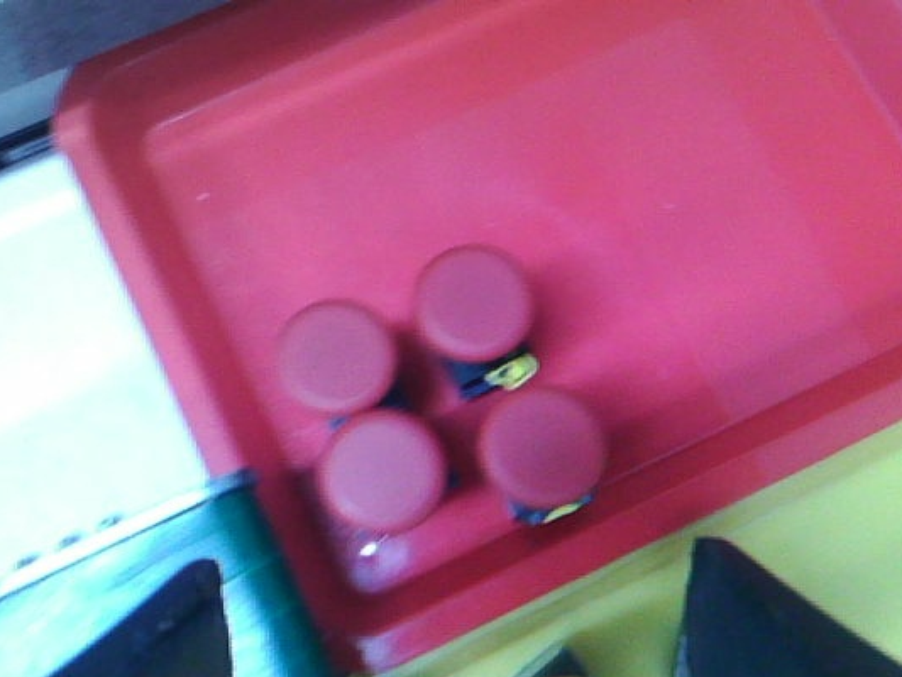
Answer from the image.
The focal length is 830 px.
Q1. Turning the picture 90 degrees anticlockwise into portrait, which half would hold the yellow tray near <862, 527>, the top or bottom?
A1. top

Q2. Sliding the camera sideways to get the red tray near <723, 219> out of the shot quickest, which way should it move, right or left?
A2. left

